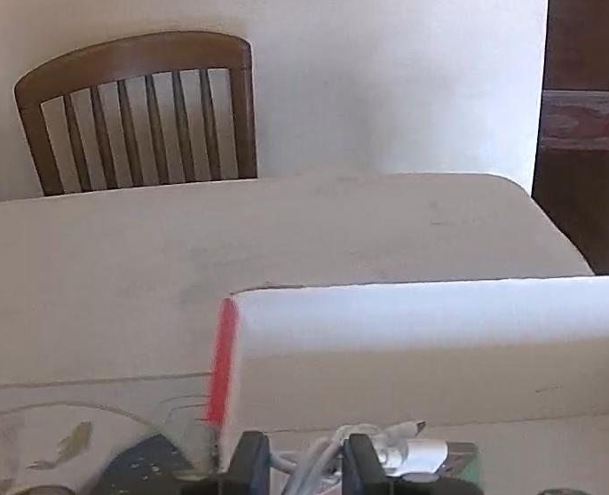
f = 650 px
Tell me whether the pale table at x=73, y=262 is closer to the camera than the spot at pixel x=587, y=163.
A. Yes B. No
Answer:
A. Yes
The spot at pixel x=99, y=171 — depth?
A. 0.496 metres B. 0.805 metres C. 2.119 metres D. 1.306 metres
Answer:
D. 1.306 metres
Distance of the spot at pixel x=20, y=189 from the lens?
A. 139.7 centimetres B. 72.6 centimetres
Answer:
A. 139.7 centimetres
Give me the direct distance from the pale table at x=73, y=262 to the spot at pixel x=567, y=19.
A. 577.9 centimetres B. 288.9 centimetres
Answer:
B. 288.9 centimetres
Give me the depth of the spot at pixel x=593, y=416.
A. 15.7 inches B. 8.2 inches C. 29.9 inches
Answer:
A. 15.7 inches
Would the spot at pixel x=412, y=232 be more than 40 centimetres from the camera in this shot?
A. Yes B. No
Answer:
A. Yes
